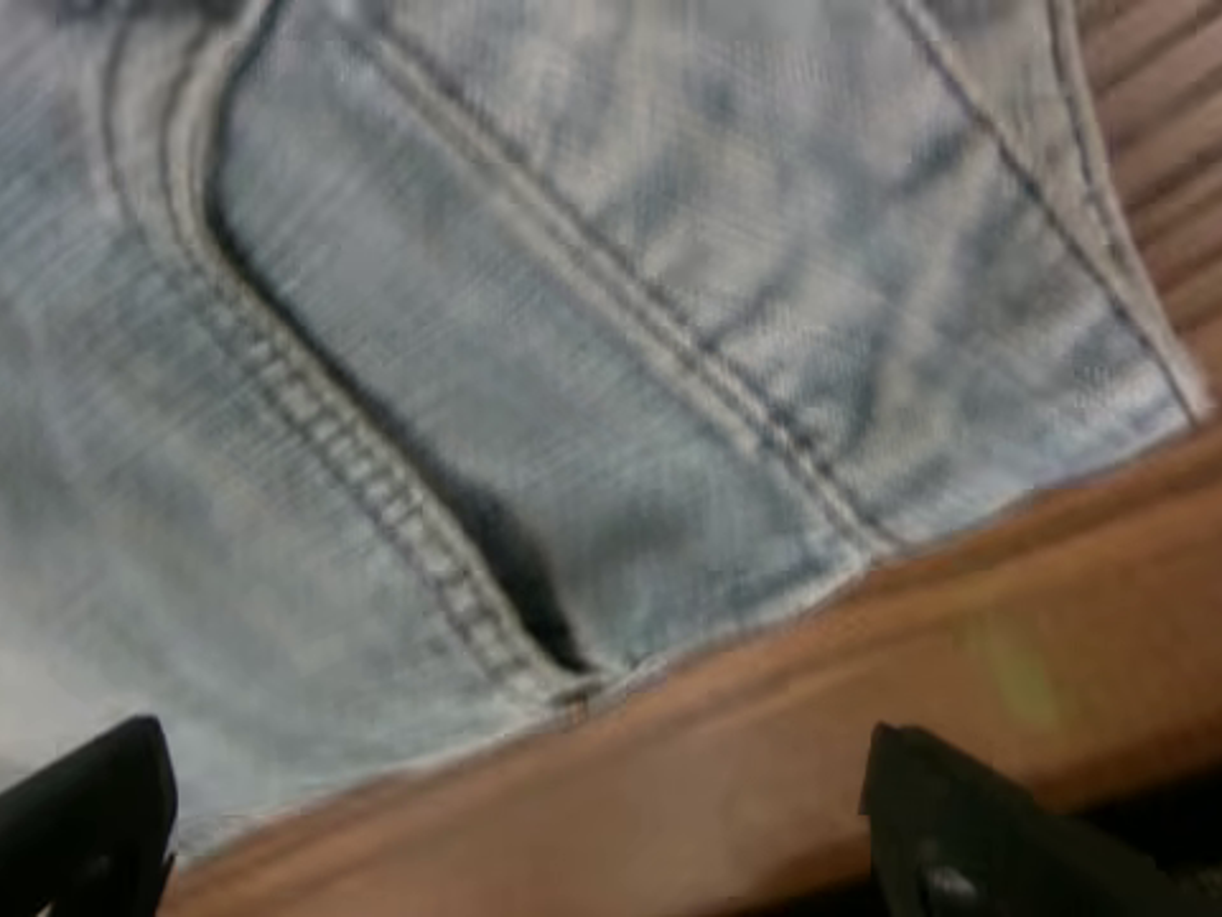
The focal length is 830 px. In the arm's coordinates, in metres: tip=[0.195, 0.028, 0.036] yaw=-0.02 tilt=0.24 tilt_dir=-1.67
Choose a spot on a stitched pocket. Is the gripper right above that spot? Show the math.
Stitched pocket: pixel (568, 332)
Going straight down, the gripper lands at: (544, 488)
Offset right in the picture ≈ 0.002 m
Offset up in the picture ≈ 0.028 m
Picture right, in the arm's axes = (cos(yaw), sin(yaw)) = (cos(-0.02), sin(-0.02)) = (1.000, -0.020)
Picture up, in the arm's axes = (-sin(yaw), cos(yaw)) = (0.020, 1.000)
Move = offset right × picture right + offset up × picture up = 0.002 × (1.000, -0.020) + 0.028 × (0.020, 1.000) = (0.003, 0.028) m
Target = tip + move = (0.195, 0.028) + (0.003, 0.028) = (0.198, 0.056) m
Distance to move = √(0.003² + 0.028²) = 0.028 m
Lined up (within 0.02 m)? 0.028 ≥ 0.02, so no
